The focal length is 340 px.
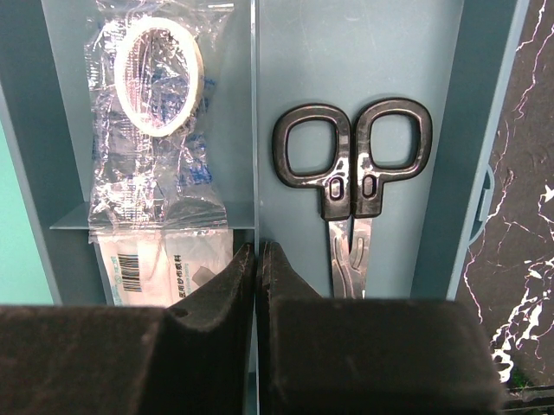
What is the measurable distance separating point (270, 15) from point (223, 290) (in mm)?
105

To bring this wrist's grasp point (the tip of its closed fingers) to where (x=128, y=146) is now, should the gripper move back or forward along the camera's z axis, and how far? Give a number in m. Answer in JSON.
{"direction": "back", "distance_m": 0.018}

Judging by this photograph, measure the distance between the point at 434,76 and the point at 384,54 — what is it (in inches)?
0.90

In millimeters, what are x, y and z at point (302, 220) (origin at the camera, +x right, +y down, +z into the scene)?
(12, 4, 162)

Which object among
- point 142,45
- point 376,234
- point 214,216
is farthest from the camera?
point 376,234

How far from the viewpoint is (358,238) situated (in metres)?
0.16

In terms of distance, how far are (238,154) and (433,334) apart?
0.13 meters

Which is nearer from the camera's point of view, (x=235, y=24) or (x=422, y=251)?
(x=235, y=24)

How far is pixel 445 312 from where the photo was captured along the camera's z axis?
3.4cm

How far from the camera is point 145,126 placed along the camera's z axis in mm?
126

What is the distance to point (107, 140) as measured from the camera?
0.13 m

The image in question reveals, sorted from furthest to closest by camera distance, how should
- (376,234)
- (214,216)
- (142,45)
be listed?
(376,234), (214,216), (142,45)

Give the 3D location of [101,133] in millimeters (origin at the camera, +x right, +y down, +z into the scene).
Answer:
(-68, -30, 130)

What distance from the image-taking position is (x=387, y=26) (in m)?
0.13

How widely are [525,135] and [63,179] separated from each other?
1.016 ft

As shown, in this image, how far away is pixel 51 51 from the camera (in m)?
0.14

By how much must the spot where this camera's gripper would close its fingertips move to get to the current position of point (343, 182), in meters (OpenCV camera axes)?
(0.037, -0.029, 0.002)

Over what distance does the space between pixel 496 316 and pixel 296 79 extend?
1.002 feet

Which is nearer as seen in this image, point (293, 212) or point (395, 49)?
point (395, 49)

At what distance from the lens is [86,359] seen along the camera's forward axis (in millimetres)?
30

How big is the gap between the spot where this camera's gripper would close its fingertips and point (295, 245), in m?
0.02

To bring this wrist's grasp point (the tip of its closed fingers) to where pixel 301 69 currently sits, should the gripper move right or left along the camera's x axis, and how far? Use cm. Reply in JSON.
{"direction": "right", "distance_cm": 1.8}

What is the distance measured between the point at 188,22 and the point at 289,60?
0.133 ft

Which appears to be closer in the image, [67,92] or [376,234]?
[67,92]

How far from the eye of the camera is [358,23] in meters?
0.13

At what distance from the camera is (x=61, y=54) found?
134 millimetres

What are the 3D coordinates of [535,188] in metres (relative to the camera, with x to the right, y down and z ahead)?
(0.211, -0.018, 0.275)
